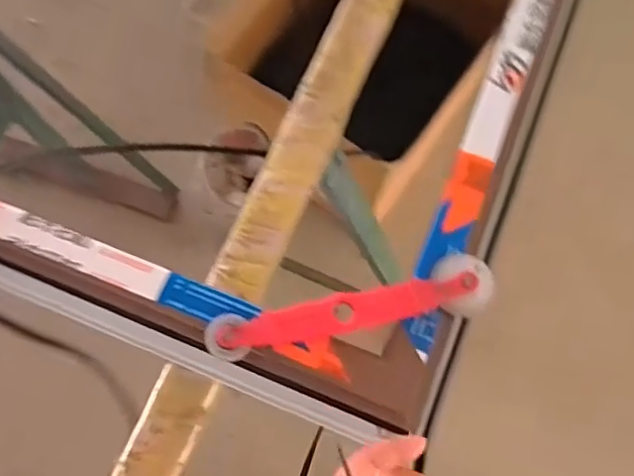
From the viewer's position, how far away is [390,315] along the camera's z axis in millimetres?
404

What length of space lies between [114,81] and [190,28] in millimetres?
269

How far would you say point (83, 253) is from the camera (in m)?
0.430

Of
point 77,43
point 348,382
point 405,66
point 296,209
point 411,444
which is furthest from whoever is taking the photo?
point 77,43

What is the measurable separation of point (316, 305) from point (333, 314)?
1.3 cm

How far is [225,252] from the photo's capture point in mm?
518

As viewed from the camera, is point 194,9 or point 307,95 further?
point 194,9

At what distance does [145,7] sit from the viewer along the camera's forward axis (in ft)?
4.897

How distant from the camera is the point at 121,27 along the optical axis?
1.482m

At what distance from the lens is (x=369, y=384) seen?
1.333ft

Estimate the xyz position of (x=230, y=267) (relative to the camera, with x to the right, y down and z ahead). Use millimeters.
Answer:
(-75, 26, 502)

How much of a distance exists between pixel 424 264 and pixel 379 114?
3.057 ft

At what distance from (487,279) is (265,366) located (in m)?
0.168

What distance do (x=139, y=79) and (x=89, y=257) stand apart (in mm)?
1269

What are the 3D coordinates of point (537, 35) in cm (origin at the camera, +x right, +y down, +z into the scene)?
(17.8, -16.4, 47.4)

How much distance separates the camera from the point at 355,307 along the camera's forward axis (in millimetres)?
406

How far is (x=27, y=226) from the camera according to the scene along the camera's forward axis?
432 millimetres

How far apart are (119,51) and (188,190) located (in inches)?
17.98

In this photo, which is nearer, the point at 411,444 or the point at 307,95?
the point at 411,444

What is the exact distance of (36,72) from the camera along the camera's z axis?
0.985 m

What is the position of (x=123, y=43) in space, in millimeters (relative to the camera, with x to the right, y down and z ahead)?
(-507, -510, 1504)

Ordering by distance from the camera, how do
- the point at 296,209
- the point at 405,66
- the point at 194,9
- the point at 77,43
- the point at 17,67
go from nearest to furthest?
1. the point at 296,209
2. the point at 17,67
3. the point at 405,66
4. the point at 77,43
5. the point at 194,9

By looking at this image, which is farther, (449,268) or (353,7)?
(353,7)
